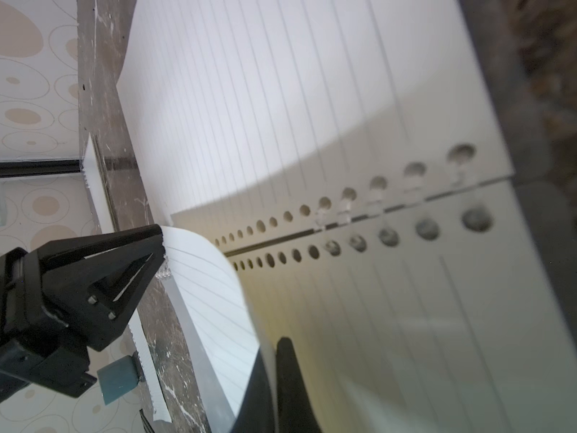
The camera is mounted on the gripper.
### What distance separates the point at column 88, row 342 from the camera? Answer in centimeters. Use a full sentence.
Relative to the camera, the point at column 88, row 342 sits at a depth of 16.7 centimeters.

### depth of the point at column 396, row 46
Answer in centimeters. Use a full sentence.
From the lens, the point at column 396, row 46 is about 6.2 centimeters away.

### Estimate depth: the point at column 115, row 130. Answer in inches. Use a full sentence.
The point at column 115, row 130 appears at a camera distance of 11.9 inches.

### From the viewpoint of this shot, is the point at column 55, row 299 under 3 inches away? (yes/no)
no

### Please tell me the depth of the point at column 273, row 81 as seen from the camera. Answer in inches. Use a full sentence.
Along the camera's viewing axis, the point at column 273, row 81 is 3.4 inches out.

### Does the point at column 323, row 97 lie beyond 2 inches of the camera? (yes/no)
yes

